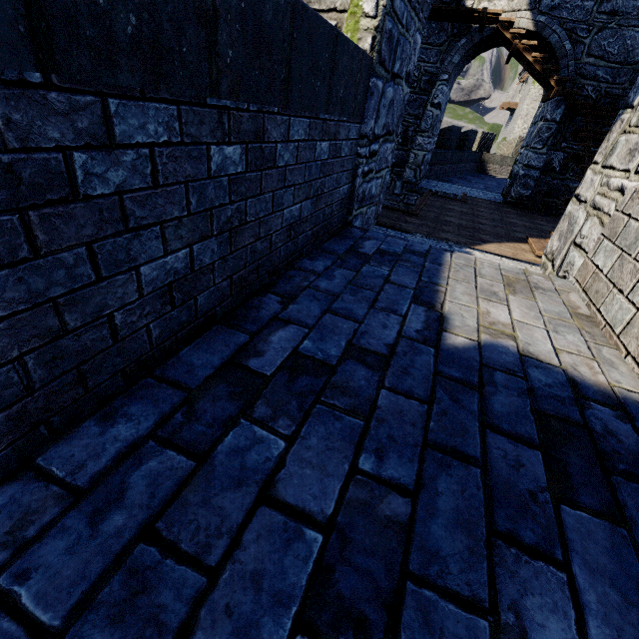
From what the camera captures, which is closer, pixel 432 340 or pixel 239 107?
pixel 239 107

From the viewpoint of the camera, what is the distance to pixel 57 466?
1.13 m

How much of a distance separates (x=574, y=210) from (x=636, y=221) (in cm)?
222

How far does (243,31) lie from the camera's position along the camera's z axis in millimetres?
1477

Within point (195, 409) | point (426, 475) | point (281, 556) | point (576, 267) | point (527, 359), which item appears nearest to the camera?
point (281, 556)

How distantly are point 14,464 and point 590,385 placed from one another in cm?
292

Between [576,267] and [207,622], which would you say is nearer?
[207,622]

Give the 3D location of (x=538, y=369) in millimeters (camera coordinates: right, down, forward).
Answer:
(1397, 321, 2037)

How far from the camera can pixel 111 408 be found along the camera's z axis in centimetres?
137

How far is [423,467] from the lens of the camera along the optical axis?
1352 millimetres

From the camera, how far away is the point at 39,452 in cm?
117

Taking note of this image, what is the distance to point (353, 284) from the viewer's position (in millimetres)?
2695

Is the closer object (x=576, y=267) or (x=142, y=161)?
(x=142, y=161)

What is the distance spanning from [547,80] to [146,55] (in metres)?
10.4

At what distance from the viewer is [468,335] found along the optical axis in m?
2.31

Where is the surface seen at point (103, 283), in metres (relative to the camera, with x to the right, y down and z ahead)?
(-0.83, -0.14, 1.23)

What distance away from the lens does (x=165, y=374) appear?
1.58m

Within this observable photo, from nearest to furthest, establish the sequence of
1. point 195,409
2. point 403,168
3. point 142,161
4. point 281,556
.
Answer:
point 281,556
point 142,161
point 195,409
point 403,168

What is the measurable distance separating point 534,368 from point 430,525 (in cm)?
139

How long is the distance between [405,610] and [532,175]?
37.8 feet

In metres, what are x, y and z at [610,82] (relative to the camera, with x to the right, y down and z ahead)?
(7.38, -6.01, 8.10)

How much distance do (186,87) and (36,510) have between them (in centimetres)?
162

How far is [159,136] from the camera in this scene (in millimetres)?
1253
